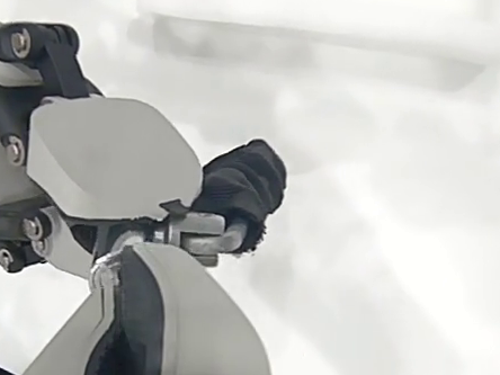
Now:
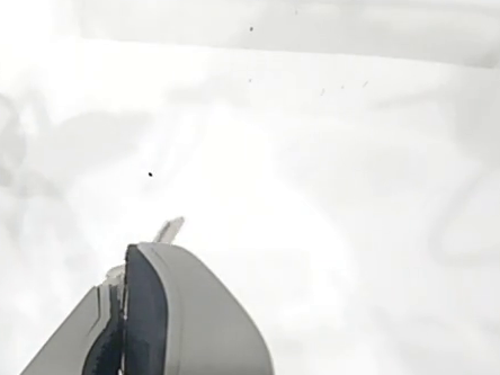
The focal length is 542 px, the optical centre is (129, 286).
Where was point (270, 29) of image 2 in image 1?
[303, 51]
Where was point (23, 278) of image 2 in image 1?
hidden
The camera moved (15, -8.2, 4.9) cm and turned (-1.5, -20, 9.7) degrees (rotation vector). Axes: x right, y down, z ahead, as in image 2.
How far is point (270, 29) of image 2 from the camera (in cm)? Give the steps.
Same point in image 1: (303, 51)
Lens distortion: too large to triangulate
Estimated depth ~ 27.6 cm
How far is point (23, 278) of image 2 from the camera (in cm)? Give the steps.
Same point in image 1: hidden, so can't triangulate
Estimated depth ~ 45.4 cm
